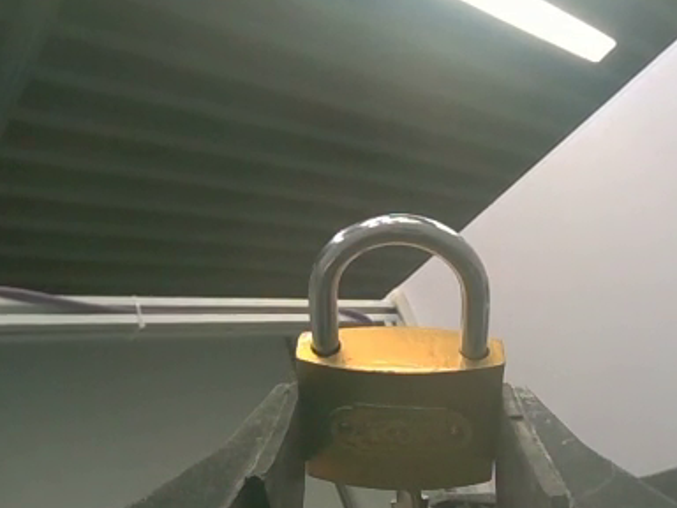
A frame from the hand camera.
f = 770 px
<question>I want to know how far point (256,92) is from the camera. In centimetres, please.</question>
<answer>280.5 centimetres</answer>
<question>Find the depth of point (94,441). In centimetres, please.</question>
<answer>315.2 centimetres</answer>
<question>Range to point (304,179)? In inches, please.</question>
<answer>128.6 inches</answer>
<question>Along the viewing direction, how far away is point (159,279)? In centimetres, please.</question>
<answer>353.4 centimetres</answer>
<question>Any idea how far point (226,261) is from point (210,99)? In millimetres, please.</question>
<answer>987 millimetres</answer>
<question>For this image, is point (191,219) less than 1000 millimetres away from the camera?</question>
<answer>Nope</answer>
